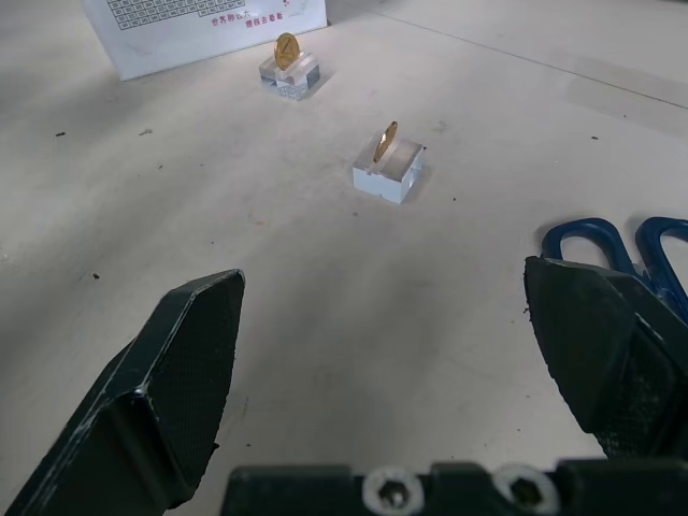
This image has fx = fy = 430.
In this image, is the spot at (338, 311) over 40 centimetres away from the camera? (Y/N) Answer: N
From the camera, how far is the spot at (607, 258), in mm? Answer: 192 millimetres
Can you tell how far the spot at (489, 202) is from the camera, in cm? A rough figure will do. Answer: 22 centimetres
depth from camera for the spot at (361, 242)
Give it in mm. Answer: 207 millimetres
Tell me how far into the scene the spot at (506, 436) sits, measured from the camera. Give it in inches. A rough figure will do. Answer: 6 inches
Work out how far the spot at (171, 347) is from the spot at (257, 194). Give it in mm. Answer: 172 millimetres
